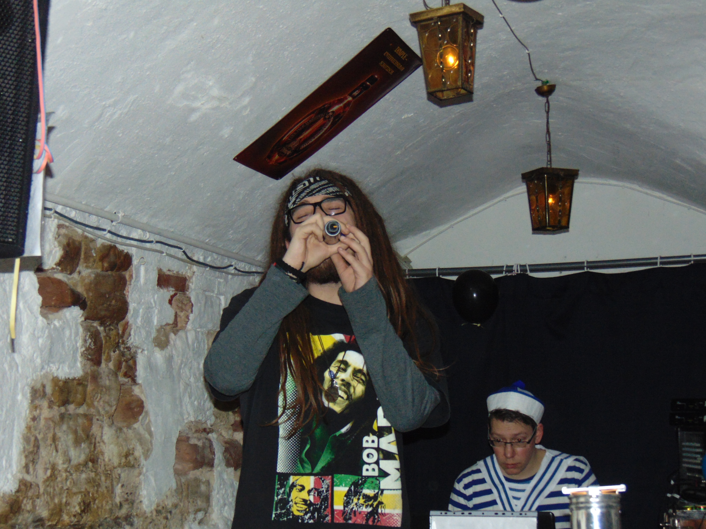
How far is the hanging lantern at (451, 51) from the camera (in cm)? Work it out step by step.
Edges: (447, 5), (447, 99)
Real span ≈ 23.8 cm
Span in the image = 99 - 5 = 94 px
Focal length ≈ 1470 px
Distance from the camera = focal length * real span / span in the image = 1470 * 23.8 / 94 = 372.2 cm
